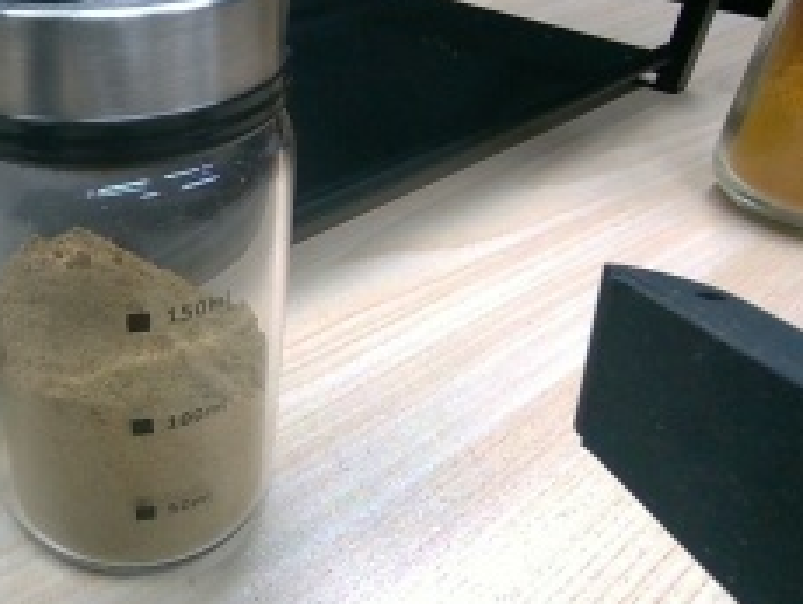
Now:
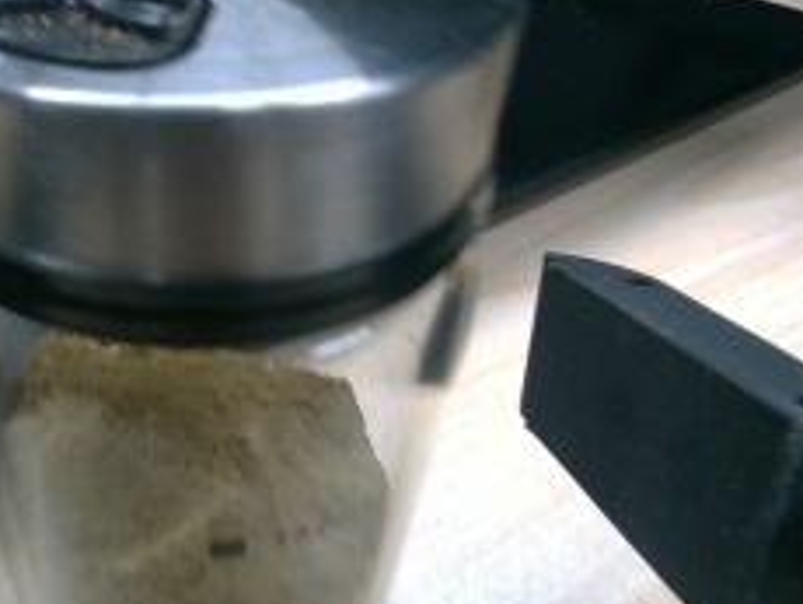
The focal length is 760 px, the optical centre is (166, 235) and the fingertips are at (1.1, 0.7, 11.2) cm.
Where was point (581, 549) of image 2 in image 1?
[427, 420]
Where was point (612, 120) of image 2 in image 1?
[467, 123]
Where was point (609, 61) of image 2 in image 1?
[469, 79]
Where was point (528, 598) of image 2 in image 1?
[388, 452]
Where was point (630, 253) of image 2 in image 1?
[478, 224]
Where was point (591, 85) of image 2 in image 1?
[453, 97]
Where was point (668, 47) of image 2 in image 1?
[514, 70]
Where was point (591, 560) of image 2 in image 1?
[434, 426]
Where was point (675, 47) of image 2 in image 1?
[521, 68]
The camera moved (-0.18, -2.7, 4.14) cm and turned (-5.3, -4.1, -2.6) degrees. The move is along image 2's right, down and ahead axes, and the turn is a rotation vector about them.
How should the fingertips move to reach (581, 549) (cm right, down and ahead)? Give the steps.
Same point in image 1: (427, 420)
Lens distortion: small
Without the rotation = (427, 420) rotated by (5.3, 4.1, 2.6) degrees = (477, 364)
Disparity in y = 364 - 549 = -185 px
Pixels from centre = 364 - 235 = 129 px
Depth = (focal length × move down - pixels from centre × move ahead) / disparity = (760 × (-2.7) - 129 × 4.14) / (-185) = (-2052 - 534.06) / (-185) = -2586.06 / (-185) = 14.0 cm
Right of the camera = (x - centre x) × depth / focal length = (581 - 166) × 14.0 / 760 = 7.6 cm
Down from the camera = (y - centre y) × depth / focal length = (549 - 235) × 14.0 / 760 = 5.8 cm
Offset = (right, down, depth) - fingertips = (7.6, 5.8, 14.0) - (1.1, 0.7, 11.2) = (6.5, 5.1, 2.8) cm
Between the fingers? no
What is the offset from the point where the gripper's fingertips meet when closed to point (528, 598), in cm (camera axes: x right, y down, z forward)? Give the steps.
Same point in image 1: (388, 452)
Lens distortion: small
Without the rotation = (388, 452) rotated by (5.3, 4.1, 2.6) degrees = (434, 393)
Disparity in y = 393 - 598 = -205 px
Pixels from centre = 393 - 235 = 158 px
Depth = (focal length × move down - pixels from centre × move ahead) / disparity = (760 × (-2.7) - 158 × 4.14) / (-205) = (-2052 - 654.12) / (-205) = -2706.12 / (-205) = 13.2 cm
Right of the camera = (x - centre x) × depth / focal length = (528 - 166) × 13.2 / 760 = 6.3 cm
Down from the camera = (y - centre y) × depth / focal length = (598 - 235) × 13.2 / 760 = 6.3 cm
Offset = (right, down, depth) - fingertips = (6.3, 6.3, 13.2) - (1.1, 0.7, 11.2) = (5.2, 5.6, 2.0) cm
Between the fingers? no
